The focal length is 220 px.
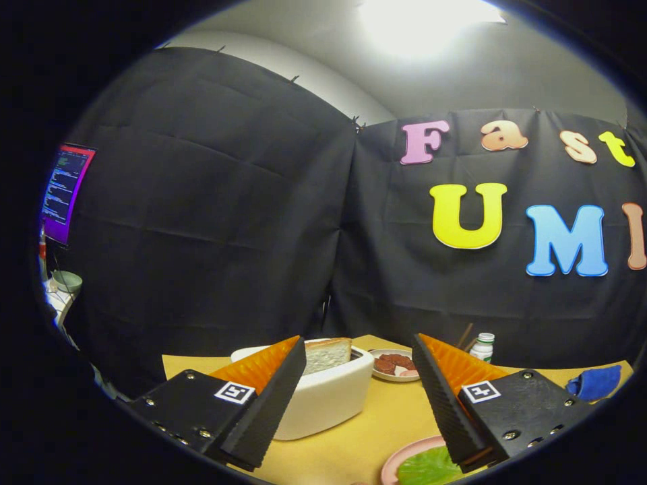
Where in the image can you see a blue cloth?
[594, 381]

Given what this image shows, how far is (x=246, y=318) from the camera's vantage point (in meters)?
0.798

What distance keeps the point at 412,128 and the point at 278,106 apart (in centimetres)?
73.2

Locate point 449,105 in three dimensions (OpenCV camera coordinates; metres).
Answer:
(1.214, -1.699, 1.590)

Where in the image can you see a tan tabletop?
(371, 431)

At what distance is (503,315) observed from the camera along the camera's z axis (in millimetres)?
518

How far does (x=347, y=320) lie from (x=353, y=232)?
486 mm

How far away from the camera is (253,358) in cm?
10.7

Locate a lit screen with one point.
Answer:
(65, 192)

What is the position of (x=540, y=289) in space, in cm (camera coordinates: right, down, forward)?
(70.3, 17.6, 44.2)

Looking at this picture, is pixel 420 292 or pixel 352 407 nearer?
pixel 352 407

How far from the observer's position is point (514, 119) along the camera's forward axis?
592 mm

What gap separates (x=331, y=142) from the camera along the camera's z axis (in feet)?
3.675

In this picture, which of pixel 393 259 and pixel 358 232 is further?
pixel 358 232

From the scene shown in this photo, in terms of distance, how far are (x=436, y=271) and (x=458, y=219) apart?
0.252 meters

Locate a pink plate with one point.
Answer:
(401, 458)

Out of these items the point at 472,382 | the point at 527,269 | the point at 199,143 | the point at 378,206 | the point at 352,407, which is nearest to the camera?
the point at 472,382

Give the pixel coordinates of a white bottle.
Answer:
(482, 346)

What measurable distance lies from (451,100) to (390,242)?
6.644ft

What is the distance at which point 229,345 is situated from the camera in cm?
73.8

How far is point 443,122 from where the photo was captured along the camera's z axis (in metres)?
0.875

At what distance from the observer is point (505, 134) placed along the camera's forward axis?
632 millimetres

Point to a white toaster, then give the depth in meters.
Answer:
(330, 397), 0.235 meters
